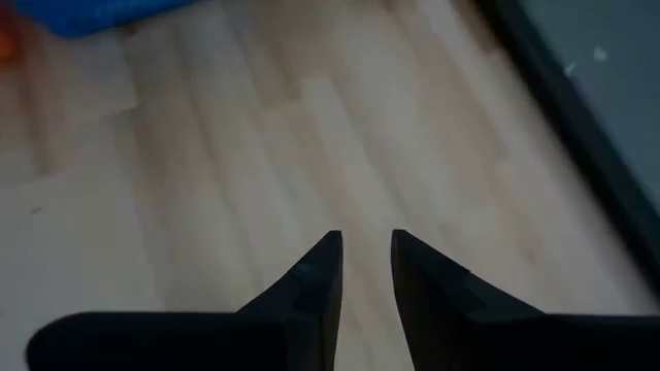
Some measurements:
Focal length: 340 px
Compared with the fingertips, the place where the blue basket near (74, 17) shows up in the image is higher.
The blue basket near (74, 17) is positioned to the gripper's left.
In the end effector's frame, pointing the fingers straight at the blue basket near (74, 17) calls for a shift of 16.1 centimetres left and 8.0 centimetres up.
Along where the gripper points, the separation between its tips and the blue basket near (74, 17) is 11.8 centimetres.
